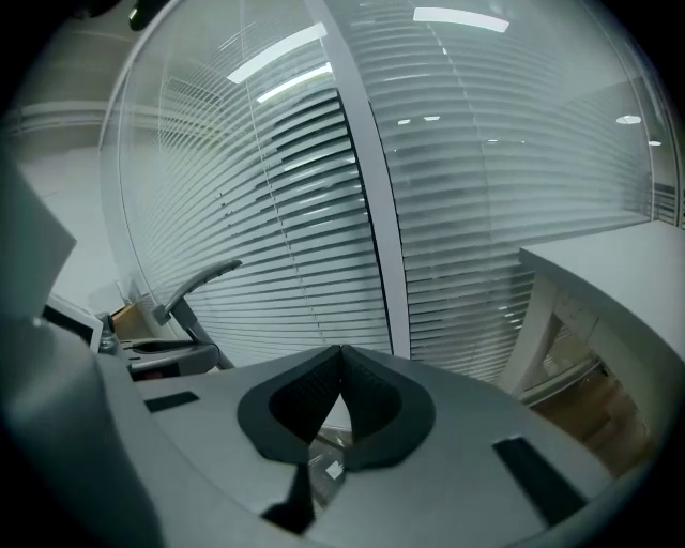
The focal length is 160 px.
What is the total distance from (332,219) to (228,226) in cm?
23.1

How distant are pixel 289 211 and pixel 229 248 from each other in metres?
0.182

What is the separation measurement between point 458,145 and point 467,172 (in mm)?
43

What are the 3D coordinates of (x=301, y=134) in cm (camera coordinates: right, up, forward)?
(-6.6, 21.2, 20.1)

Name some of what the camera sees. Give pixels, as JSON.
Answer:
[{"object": "handle", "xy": [200, 282]}]

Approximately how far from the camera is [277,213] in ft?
0.858

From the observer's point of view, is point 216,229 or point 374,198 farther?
point 216,229

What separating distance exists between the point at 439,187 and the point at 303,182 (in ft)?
0.673

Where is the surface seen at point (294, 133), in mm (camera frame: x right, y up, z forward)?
(-77, 217, 201)

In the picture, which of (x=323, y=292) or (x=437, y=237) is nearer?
(x=437, y=237)

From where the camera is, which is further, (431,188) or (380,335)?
(380,335)

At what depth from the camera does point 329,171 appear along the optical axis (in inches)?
8.71

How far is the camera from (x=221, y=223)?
294 millimetres

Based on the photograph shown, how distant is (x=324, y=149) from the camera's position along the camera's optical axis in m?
0.207

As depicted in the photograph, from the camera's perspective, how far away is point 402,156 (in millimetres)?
190

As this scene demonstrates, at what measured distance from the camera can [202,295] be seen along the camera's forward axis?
0.412 metres

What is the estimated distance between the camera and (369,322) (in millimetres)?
316

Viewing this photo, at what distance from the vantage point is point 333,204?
240mm
